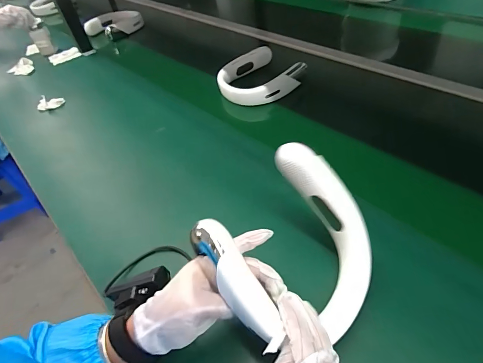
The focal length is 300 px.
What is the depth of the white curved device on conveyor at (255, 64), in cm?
78.0
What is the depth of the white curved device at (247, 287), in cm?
34.0
